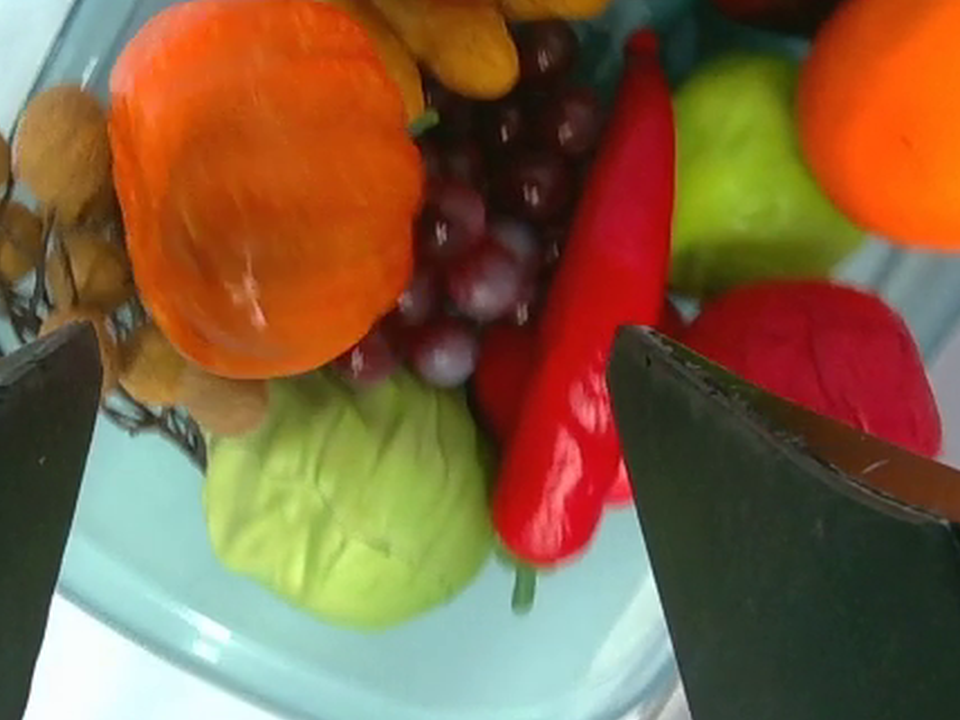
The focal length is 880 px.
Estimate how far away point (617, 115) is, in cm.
24.8
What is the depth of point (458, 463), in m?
0.25
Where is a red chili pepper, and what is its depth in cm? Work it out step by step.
Position in the image: (561, 458)
Endpoints: (533, 563), (666, 76)
Size in pixels = sqrt((666 - 533)^2 + (563 - 76)^2) = 505 px
Actual size ≈ 14.3 cm
Distance from the camera = focal length * actual size / size in pixels = 880 * 14.3 / 505 = 24.9 cm
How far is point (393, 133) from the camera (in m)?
0.19
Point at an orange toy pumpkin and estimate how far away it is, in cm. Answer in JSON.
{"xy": [263, 146], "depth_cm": 17.5}
